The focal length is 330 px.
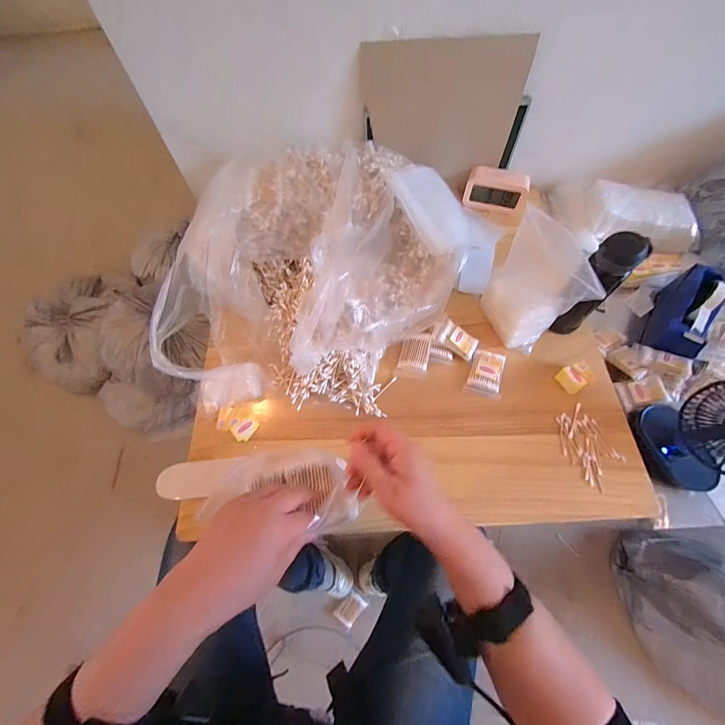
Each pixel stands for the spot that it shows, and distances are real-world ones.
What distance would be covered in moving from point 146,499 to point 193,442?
2.559 ft

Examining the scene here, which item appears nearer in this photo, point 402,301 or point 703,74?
point 402,301

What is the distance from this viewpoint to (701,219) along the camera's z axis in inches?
28.84

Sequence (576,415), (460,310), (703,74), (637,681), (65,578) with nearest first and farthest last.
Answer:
1. (576,415)
2. (460,310)
3. (637,681)
4. (65,578)
5. (703,74)

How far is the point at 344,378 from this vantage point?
0.616m

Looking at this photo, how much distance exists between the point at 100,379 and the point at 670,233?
5.352 feet

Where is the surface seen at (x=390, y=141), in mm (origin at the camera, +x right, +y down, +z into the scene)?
(58, -458, 692)

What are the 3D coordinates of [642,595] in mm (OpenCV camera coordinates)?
(743, 619, 888)

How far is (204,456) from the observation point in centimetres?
59.9

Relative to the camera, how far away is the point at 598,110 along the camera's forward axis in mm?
1660

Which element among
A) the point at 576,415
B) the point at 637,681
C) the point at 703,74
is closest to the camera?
the point at 576,415

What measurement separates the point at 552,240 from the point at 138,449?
127.3 cm

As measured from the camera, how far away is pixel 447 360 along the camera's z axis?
0.634m

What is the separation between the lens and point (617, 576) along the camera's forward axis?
0.926 meters

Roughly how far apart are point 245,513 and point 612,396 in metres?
0.630

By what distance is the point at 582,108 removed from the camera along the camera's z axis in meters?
1.696

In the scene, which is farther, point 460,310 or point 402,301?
point 460,310

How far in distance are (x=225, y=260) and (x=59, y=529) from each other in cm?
110.1

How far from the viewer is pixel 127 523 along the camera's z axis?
1137 millimetres

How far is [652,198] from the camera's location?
2.517 feet

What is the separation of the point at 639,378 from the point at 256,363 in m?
0.731

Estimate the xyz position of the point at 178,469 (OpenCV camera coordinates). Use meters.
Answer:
(-0.324, 0.188, 0.589)
